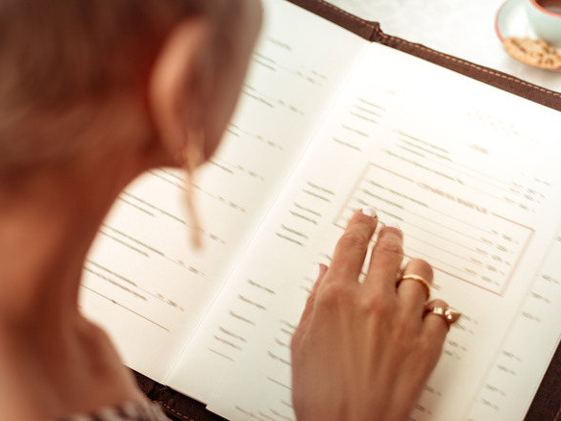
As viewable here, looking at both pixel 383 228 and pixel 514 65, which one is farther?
pixel 514 65

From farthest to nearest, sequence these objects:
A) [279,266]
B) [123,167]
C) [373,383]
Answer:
[279,266] > [373,383] > [123,167]

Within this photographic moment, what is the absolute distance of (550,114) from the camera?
63 cm

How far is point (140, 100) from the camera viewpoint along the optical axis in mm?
293

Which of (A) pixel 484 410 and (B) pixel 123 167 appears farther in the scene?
(A) pixel 484 410

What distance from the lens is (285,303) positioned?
57 centimetres

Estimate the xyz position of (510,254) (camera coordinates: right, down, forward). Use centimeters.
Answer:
(20, 4, 57)

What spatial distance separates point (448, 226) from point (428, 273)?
64 mm

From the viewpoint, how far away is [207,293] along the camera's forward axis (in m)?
0.58

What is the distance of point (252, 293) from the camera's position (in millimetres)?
571

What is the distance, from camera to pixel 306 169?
0.63m

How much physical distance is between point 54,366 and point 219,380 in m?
0.22

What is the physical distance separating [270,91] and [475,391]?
1.13ft

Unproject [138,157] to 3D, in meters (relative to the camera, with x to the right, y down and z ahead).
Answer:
(-0.07, -0.03, 0.34)

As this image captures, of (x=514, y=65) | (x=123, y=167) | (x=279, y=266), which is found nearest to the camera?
(x=123, y=167)

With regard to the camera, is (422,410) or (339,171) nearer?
(422,410)

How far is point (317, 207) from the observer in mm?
604

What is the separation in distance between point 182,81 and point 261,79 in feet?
1.35

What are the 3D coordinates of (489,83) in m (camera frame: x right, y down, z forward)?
(0.20, -0.12, 0.66)

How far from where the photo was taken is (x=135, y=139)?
0.31 metres

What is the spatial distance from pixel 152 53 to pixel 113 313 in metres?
0.36

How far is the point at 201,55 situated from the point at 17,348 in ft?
0.54

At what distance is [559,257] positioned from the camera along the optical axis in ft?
1.85
